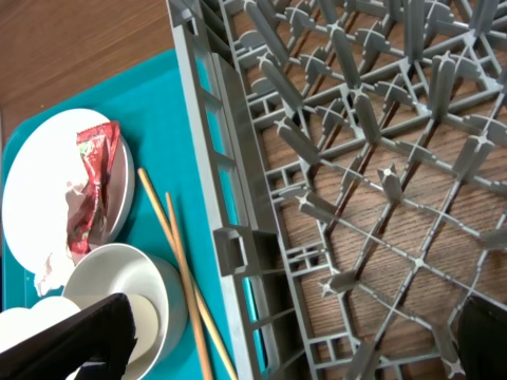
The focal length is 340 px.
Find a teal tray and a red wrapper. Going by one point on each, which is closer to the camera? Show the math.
Teal tray: at (138, 98), depth: about 38.7 cm
Red wrapper: at (98, 138), depth: about 34.7 cm
Depths: 34.7 < 38.7
Answer: red wrapper
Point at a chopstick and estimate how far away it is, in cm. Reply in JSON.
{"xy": [206, 316], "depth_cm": 30.4}
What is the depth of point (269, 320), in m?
0.221
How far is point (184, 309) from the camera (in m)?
0.302
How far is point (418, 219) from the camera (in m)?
0.262
